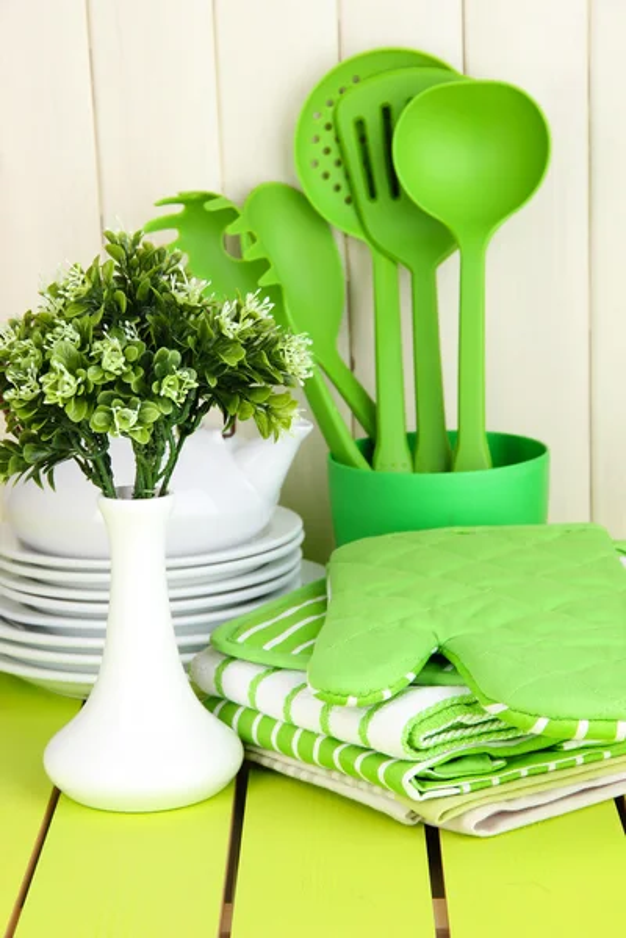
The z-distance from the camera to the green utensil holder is 45.8 in.
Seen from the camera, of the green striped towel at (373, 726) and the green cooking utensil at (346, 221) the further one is the green cooking utensil.
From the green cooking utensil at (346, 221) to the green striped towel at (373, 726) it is 15.7 in.
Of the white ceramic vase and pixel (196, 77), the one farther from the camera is pixel (196, 77).
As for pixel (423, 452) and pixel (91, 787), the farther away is pixel (423, 452).
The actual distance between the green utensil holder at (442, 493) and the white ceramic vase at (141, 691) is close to 10.4 in.
